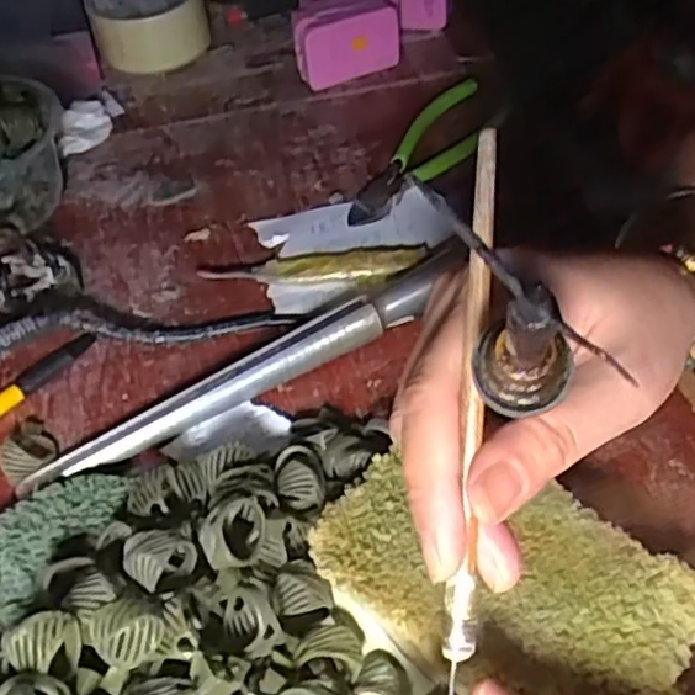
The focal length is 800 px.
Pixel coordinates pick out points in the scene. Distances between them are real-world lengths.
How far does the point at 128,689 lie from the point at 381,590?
0.10 m

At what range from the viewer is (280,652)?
0.29 meters

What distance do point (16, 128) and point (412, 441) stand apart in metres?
0.37

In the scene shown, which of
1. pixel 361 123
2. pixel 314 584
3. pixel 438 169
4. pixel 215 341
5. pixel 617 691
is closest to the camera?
pixel 617 691

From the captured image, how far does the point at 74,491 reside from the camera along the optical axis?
35.3cm

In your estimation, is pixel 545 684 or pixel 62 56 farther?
pixel 62 56

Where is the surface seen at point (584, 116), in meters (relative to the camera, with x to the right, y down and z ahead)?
(0.569, -0.554, 1.924)

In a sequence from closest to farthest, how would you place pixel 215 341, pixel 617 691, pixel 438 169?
1. pixel 617 691
2. pixel 215 341
3. pixel 438 169

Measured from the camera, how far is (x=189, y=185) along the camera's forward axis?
0.54 m

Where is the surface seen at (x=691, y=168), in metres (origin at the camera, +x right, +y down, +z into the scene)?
(0.164, -0.085, 0.382)

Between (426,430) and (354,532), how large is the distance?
0.353 feet

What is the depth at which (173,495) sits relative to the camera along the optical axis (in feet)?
1.13

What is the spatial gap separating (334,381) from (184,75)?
0.35 metres

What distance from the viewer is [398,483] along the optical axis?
32.0 cm

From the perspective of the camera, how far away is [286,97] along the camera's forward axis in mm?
605

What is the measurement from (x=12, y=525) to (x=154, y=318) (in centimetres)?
14.9

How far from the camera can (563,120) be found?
1919 mm

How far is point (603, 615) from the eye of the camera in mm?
278

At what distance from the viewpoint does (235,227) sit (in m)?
0.50

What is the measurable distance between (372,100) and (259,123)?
0.09m

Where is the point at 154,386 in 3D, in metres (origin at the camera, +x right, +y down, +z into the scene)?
(-0.101, 0.020, 0.421)

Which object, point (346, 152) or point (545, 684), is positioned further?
point (346, 152)
